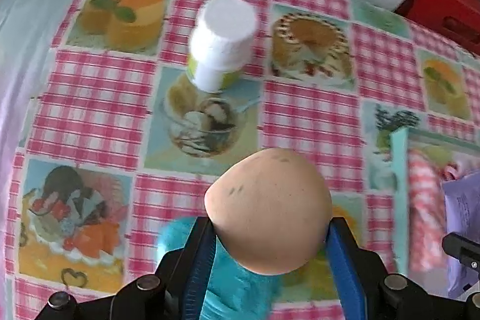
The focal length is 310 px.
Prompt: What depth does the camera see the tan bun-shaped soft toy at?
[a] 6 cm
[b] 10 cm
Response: b

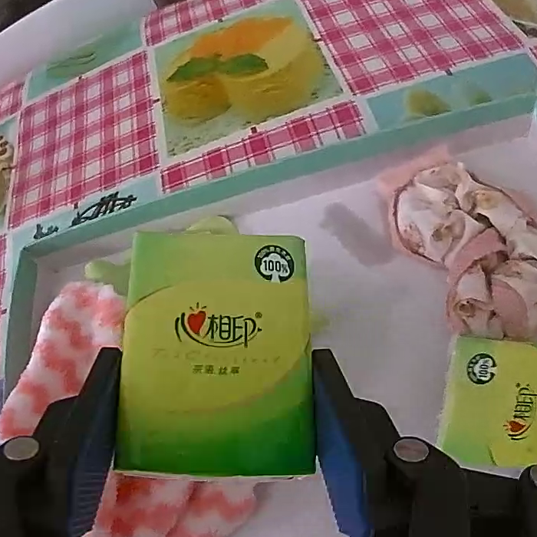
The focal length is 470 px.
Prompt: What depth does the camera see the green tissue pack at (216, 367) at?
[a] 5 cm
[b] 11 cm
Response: b

